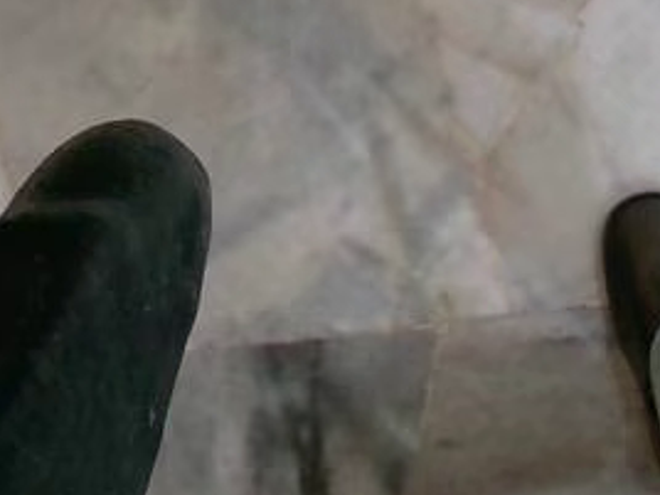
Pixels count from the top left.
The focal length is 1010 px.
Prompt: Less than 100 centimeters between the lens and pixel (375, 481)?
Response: Yep

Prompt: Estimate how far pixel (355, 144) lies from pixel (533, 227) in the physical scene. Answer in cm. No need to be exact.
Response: Roughly 13 centimeters.

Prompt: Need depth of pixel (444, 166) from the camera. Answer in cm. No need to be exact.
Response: Approximately 65 centimeters.

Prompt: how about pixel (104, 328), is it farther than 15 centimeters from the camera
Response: Nope

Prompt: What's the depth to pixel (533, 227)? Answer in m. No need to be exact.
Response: Looks like 0.65 meters.

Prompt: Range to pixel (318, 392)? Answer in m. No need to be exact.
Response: 0.70 meters from the camera.

